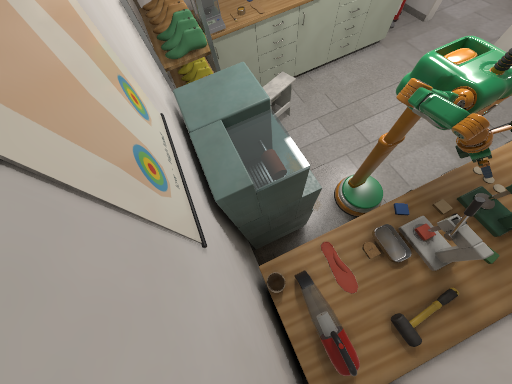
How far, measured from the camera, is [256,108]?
866 millimetres

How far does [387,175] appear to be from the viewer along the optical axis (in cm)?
201.4

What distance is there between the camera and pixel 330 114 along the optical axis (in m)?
2.42

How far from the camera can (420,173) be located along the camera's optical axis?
198.3 cm

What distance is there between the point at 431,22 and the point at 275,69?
2.63 metres

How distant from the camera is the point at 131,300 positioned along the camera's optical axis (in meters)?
0.17

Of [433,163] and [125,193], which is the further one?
[433,163]

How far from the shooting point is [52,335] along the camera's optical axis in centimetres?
10.4

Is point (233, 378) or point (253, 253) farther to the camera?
point (253, 253)

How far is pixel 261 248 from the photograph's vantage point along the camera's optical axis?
185.9 centimetres

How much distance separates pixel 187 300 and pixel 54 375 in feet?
0.55

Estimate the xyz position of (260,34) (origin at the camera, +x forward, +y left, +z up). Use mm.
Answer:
(2030, -47, 1653)

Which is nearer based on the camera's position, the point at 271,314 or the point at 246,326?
the point at 246,326

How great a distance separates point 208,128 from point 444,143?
2583 mm

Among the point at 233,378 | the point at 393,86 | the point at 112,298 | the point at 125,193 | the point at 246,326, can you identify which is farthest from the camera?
the point at 393,86

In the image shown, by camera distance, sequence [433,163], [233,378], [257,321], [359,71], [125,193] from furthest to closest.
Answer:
[359,71] → [433,163] → [257,321] → [233,378] → [125,193]

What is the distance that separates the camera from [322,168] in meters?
2.13

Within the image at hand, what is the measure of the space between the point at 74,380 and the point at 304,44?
298.7cm

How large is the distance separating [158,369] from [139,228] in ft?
0.44

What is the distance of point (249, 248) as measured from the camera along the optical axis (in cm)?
157.4

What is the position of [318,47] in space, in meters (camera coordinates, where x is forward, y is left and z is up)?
(2.438, -0.788, 1.821)

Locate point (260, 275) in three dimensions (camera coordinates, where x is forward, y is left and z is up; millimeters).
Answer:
(1446, -34, -624)

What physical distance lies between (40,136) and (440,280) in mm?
1296
